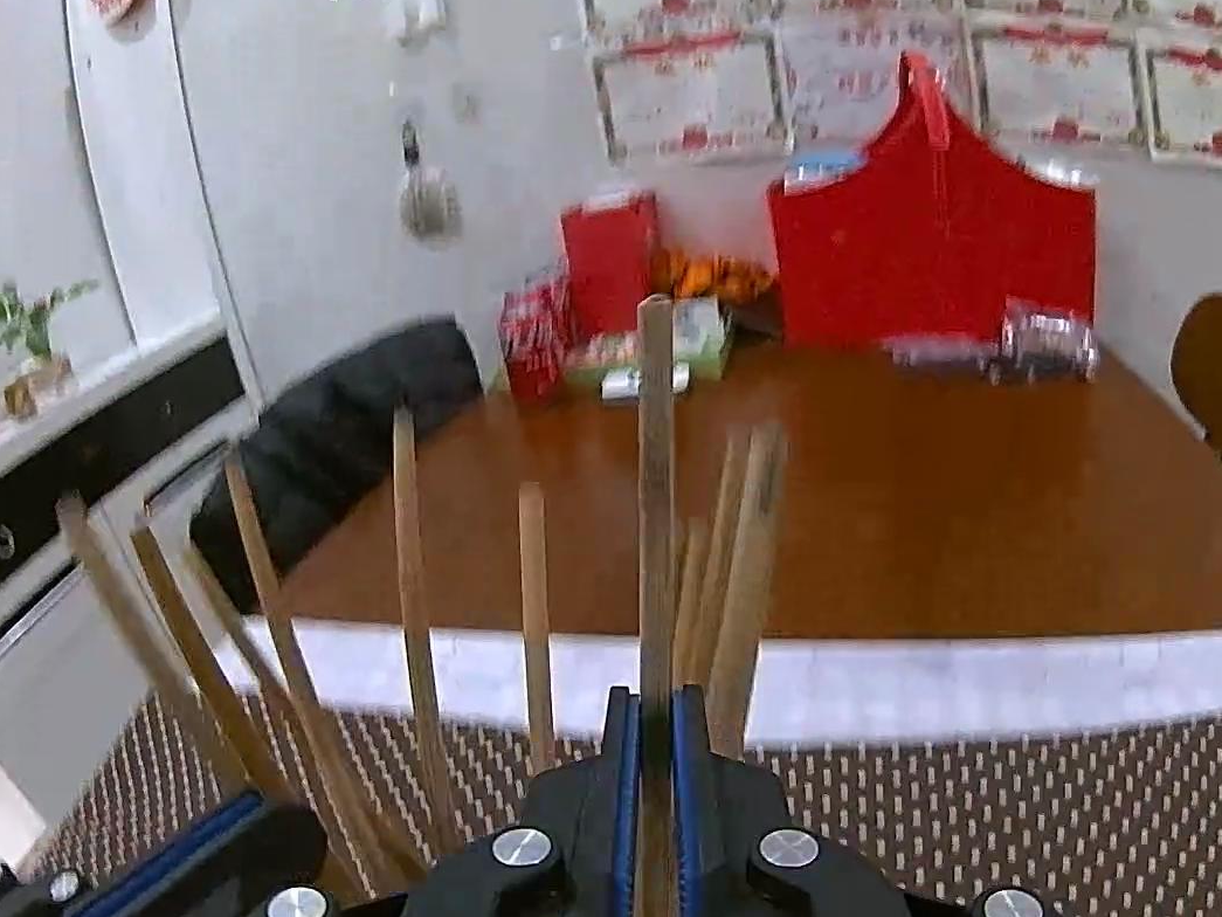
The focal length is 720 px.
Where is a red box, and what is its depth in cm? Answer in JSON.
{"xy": [608, 241], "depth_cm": 91.0}
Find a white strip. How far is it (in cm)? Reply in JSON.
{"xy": [816, 690], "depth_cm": 37.7}
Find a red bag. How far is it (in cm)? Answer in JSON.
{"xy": [940, 235], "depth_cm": 75.6}
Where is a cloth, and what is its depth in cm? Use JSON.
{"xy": [316, 452], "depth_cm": 73.5}
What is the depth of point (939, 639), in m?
0.40
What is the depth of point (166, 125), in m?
1.03
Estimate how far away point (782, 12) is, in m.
0.81
